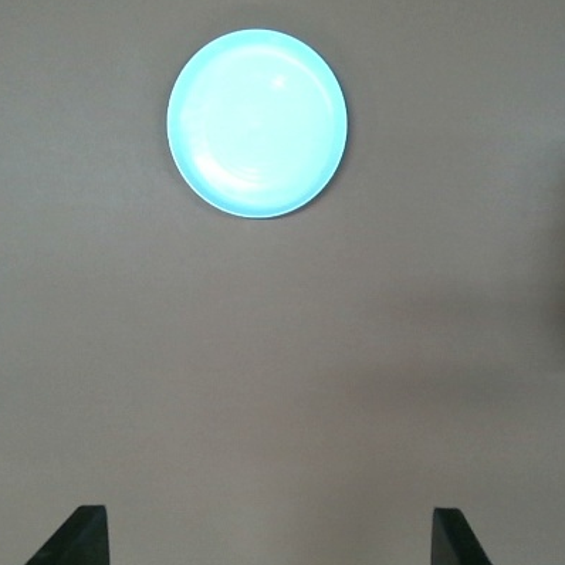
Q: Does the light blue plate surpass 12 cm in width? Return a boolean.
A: True
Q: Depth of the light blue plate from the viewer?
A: 56.9 cm.
